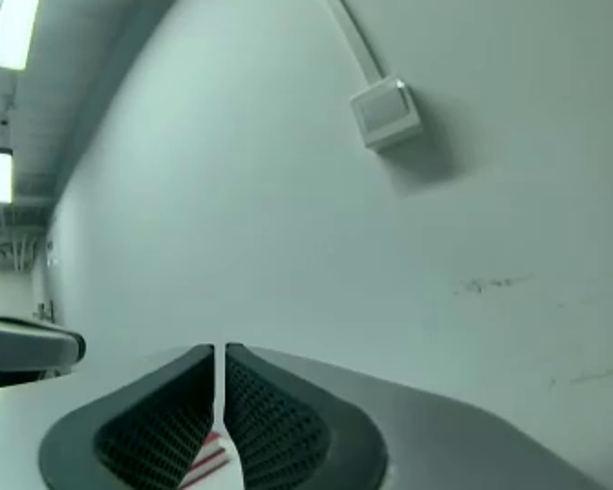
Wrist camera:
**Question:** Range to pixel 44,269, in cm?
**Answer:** ~273.2 cm

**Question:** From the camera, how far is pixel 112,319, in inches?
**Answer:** ~45.3 in

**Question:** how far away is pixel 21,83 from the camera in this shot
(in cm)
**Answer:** ~99.9 cm

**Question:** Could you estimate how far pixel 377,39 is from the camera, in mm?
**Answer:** ~412 mm

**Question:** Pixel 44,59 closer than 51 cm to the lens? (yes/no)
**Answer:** No

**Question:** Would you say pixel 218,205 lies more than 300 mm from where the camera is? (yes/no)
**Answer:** Yes

